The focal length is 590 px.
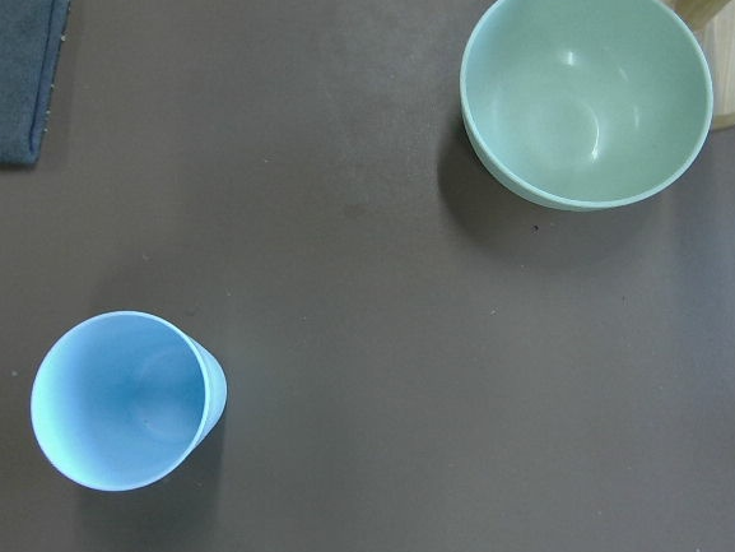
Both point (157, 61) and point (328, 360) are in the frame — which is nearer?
point (328, 360)

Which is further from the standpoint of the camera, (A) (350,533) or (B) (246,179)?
(B) (246,179)

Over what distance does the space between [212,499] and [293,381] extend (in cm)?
7.7

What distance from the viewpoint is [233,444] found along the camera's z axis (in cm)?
33.2

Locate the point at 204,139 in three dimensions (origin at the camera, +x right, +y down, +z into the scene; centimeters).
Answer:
(-10.0, -8.4, 36.2)

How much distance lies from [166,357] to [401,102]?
20.9 centimetres

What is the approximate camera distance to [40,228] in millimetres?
352

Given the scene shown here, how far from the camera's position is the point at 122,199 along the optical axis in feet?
1.17

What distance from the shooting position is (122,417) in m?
0.32

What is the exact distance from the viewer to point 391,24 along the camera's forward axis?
376mm

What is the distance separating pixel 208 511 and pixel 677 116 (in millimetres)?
338

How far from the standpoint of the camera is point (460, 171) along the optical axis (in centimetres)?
36.0

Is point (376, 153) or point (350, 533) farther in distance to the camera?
point (376, 153)

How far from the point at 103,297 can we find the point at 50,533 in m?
0.13

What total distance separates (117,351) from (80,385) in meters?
0.03

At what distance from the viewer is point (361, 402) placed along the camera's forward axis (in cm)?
33.7

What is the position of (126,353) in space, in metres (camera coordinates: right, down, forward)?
(-0.127, 0.041, 0.312)

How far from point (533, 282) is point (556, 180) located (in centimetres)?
6.3

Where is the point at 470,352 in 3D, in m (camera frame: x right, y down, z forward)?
(0.060, 0.044, 0.342)

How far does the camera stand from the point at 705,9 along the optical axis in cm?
34.7

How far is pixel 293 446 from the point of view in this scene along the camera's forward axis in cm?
33.2
